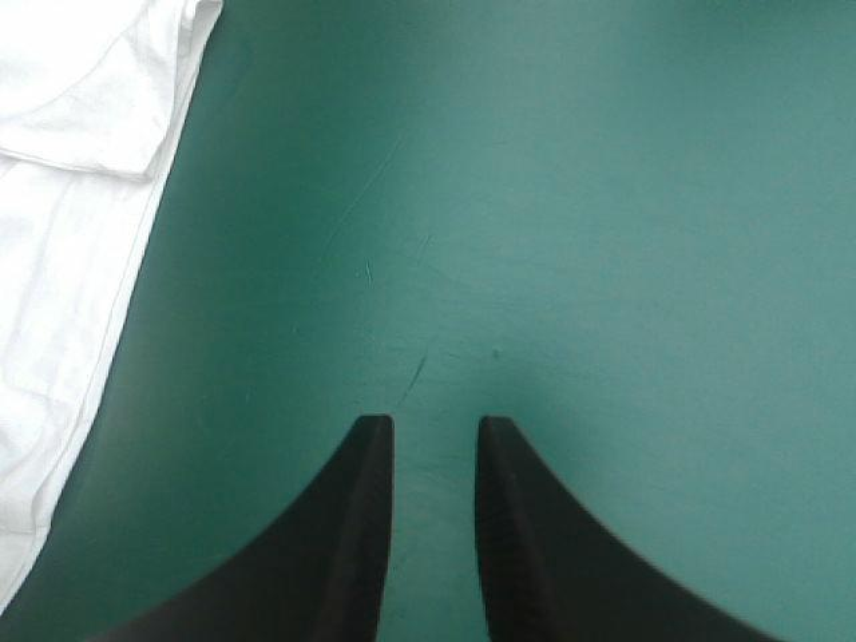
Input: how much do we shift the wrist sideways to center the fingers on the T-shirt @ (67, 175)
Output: Probably 197 mm to the left.
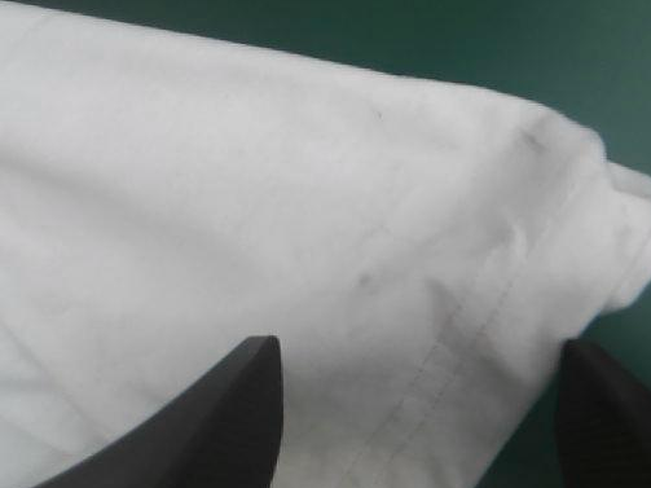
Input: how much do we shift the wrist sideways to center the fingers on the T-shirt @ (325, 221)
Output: Probably 22 mm to the left.
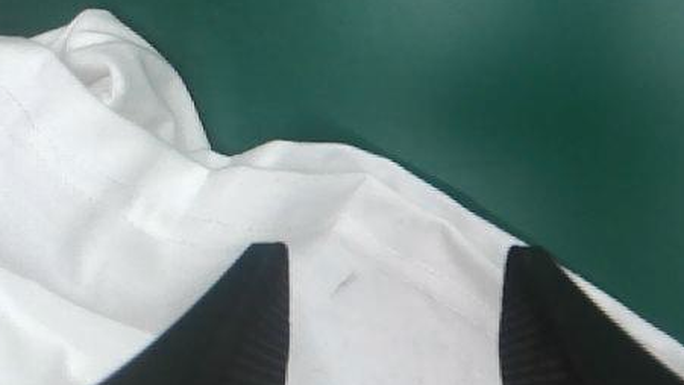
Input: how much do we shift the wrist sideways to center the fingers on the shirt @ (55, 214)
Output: Probably 97 mm to the left.
